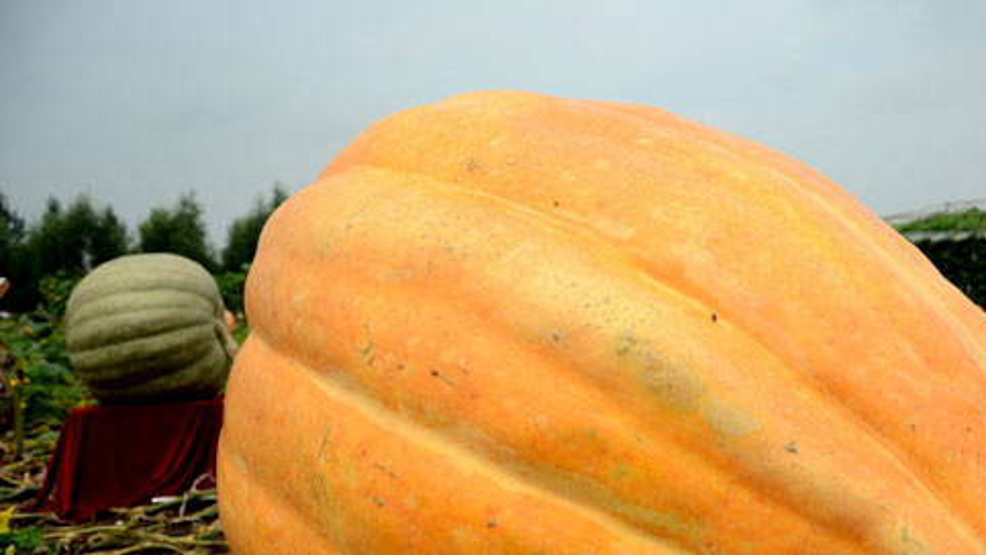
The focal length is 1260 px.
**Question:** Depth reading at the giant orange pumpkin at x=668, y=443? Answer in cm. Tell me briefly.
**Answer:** The giant orange pumpkin at x=668, y=443 has a depth from the camera of 153 cm.

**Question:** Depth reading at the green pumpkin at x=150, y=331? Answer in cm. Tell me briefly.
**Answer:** The green pumpkin at x=150, y=331 has a depth from the camera of 354 cm.

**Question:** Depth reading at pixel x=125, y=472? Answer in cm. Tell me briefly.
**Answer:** Pixel x=125, y=472 has a depth from the camera of 361 cm.

